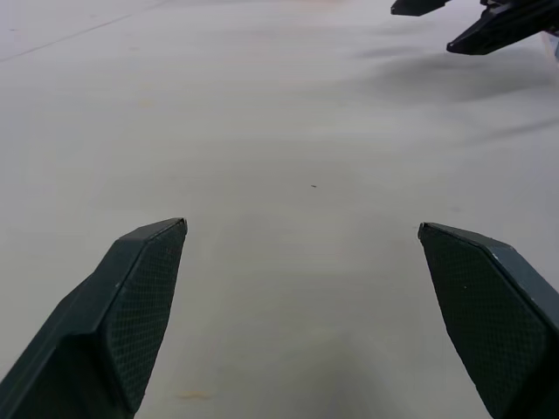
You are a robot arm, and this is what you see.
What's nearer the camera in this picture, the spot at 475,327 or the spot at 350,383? the spot at 475,327
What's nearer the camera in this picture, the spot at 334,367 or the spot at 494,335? the spot at 494,335
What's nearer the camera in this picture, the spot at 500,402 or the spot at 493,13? the spot at 500,402
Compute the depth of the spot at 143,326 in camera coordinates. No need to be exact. about 7 centimeters
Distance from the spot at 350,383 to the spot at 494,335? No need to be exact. about 4 centimeters
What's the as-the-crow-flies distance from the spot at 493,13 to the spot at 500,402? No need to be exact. about 26 centimeters
